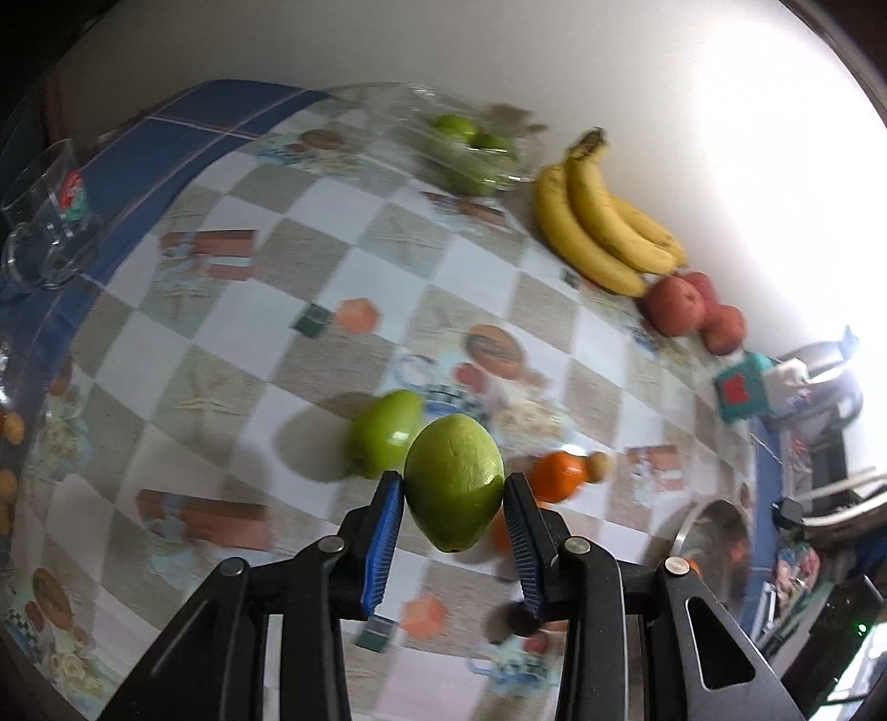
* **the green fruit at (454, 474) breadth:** 3.8 centimeters
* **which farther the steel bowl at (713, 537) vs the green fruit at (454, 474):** The steel bowl
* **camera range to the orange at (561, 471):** 20.6 centimeters
